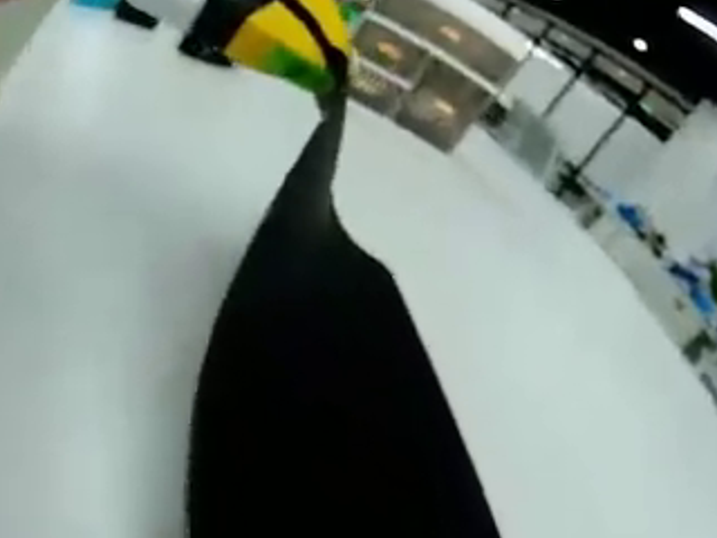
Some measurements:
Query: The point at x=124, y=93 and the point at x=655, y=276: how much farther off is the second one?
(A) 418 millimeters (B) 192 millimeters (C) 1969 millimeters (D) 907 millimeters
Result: (C)
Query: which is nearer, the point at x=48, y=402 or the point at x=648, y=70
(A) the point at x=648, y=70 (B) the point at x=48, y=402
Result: (B)
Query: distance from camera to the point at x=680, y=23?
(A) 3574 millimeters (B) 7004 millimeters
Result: (A)
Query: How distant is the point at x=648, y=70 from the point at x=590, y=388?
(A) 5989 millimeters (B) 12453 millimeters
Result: (A)
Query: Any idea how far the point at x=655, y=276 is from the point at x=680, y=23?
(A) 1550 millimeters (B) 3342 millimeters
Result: (B)
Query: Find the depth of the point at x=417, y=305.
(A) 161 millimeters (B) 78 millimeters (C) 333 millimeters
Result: (C)
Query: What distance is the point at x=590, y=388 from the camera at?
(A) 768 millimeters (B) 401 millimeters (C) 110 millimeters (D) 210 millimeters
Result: (B)
